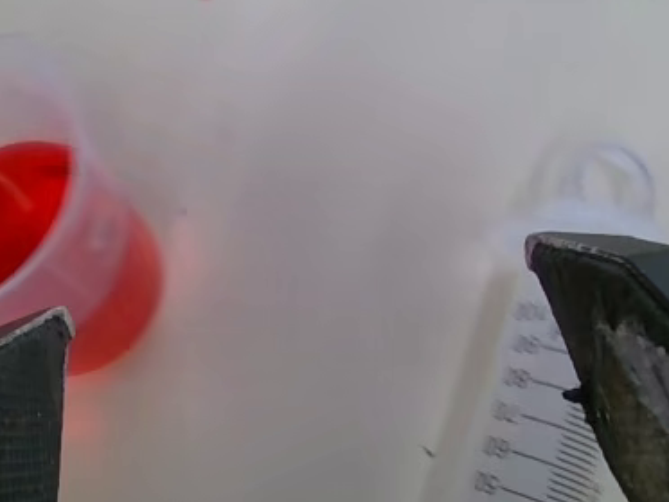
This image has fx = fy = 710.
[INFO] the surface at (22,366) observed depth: 8 centimeters
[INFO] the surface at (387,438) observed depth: 21 centimeters
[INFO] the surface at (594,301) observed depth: 9 centimeters
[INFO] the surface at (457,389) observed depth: 22 centimeters
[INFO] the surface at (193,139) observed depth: 25 centimeters
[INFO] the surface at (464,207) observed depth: 24 centimeters
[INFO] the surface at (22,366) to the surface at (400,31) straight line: 22 centimeters
